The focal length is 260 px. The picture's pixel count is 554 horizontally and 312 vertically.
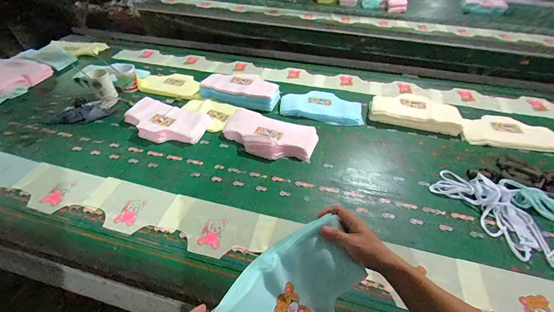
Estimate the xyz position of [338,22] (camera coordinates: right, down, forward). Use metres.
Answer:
(0.391, -0.856, 1.675)

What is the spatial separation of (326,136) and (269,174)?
0.279 meters

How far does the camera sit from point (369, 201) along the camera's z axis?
774 mm

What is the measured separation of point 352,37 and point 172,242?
1.544 m

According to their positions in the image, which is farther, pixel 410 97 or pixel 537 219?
pixel 410 97

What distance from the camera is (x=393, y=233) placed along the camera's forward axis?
70.5 centimetres

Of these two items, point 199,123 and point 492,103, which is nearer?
point 199,123

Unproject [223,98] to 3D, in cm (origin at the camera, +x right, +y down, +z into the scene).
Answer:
(-22.3, -23.7, 108.4)

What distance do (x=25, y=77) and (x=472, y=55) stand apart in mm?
2269

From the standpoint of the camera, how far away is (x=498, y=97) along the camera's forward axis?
1.139 m

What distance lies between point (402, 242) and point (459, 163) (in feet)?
1.278

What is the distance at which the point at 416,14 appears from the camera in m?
1.825

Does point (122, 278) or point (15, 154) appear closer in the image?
point (122, 278)

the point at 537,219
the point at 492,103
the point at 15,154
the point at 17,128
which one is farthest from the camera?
the point at 492,103

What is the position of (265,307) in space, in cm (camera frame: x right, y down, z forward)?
(-1.8, 23.5, 40.6)

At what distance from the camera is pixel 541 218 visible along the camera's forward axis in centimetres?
71.8

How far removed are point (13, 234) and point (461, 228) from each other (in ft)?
3.909

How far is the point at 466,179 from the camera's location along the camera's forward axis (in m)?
0.807

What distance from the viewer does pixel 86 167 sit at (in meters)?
0.864

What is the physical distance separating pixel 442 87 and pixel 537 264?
84.1cm

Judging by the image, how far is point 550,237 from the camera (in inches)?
26.89

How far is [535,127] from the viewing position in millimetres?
971

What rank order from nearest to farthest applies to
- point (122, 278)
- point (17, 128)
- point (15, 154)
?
1. point (122, 278)
2. point (15, 154)
3. point (17, 128)
